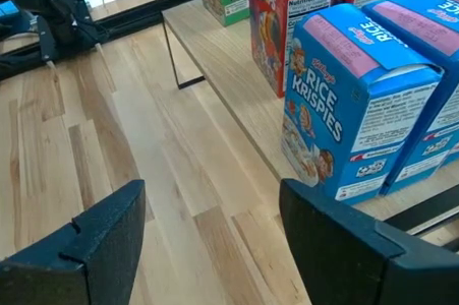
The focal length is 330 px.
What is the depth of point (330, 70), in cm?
17.7
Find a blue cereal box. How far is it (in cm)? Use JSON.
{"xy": [363, 80], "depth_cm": 15.5}
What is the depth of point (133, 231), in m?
0.09
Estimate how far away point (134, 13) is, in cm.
76.5
